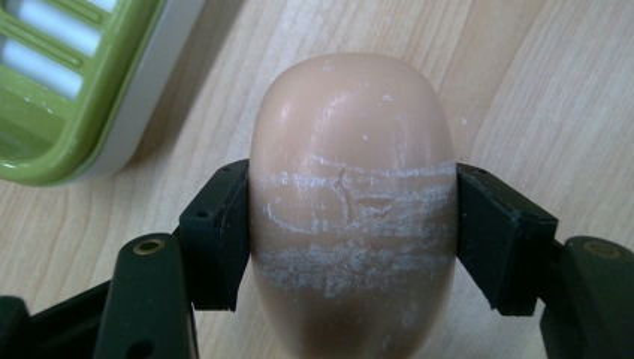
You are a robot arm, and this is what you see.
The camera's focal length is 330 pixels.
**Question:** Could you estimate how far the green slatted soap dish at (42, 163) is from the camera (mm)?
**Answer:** The camera is 90 mm from the green slatted soap dish at (42, 163).

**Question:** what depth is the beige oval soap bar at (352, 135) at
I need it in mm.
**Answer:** Around 68 mm.

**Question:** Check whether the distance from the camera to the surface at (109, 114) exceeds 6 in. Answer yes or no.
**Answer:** No

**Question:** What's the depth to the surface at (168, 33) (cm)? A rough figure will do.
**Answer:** It's 10 cm away.

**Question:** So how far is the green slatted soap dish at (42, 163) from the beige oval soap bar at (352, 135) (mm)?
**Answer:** Straight line: 87 mm.

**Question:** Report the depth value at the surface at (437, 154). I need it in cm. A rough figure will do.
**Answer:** I'd estimate 7 cm.

